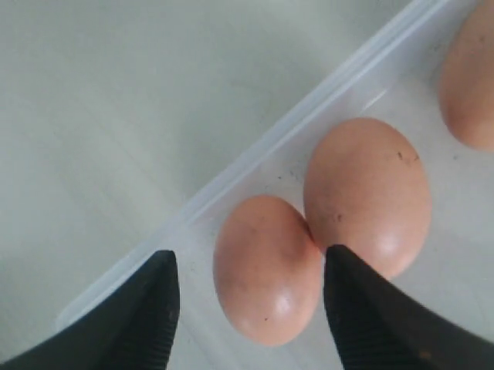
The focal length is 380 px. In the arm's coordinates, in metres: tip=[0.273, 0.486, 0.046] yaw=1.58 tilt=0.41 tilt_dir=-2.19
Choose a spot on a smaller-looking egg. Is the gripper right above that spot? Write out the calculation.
Smaller-looking egg: pixel (266, 270)
Spot straight below the gripper: (261, 264)
Error right in the picture ~ 0.001 m
Error up in the picture ~ -0.002 m
Picture right, in the arm's axes = (cos(yaw), sin(yaw)) = (cos(1.58), sin(1.58)) = (-0.009, 1.000)
Picture up, in the arm's axes = (-sin(yaw), cos(yaw)) = (-1.000, -0.009)
Move = error right * picture right + error up * picture up = 0.001 * (-0.009, 1.000) + (-0.002) * (-1.000, -0.009) = (0.002, 0.001) m
Target = tip + move = (0.273, 0.486) + (0.002, 0.001) = (0.275, 0.487) m
Length of the move = sqrt(0.002**2 + 0.001**2) = 0.002 m
Lined up (within 0.02 m)? 0.002 < 0.02, so yes
